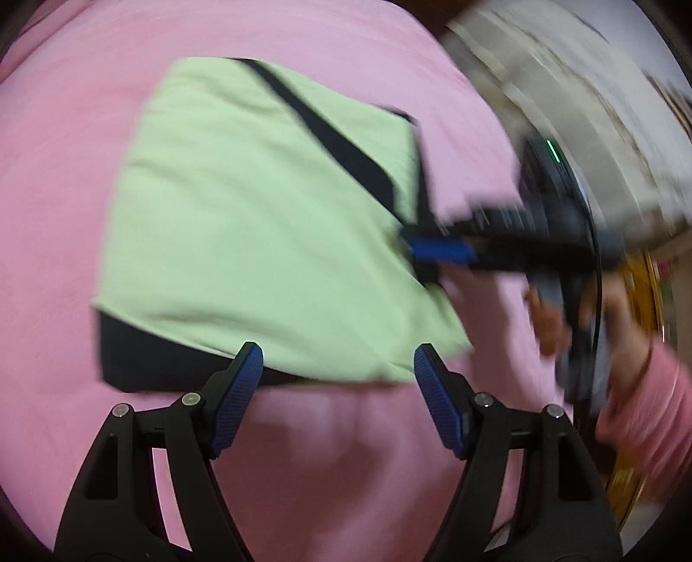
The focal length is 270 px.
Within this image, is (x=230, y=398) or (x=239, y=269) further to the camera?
(x=239, y=269)

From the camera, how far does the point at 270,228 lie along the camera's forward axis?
186mm

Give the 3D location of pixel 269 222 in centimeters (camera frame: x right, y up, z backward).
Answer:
(-5.4, 4.4, -18.7)

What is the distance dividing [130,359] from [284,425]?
0.113 m

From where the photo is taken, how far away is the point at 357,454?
170 millimetres

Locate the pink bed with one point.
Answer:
(61, 182)

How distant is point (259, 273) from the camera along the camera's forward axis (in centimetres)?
17.3

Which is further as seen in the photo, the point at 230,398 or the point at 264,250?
the point at 264,250

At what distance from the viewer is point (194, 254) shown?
0.520 feet

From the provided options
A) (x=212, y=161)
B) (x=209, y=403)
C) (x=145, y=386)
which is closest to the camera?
(x=209, y=403)

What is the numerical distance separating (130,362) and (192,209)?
0.115 metres

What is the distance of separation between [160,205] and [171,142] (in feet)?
0.216

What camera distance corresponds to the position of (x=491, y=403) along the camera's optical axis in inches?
2.87

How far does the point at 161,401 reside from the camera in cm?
13.0

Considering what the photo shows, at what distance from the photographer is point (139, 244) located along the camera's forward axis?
0.146 m

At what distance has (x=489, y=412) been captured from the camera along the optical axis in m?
0.069

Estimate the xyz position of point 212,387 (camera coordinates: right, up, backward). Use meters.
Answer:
(-0.048, -0.039, -0.084)

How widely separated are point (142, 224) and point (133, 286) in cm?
4.8
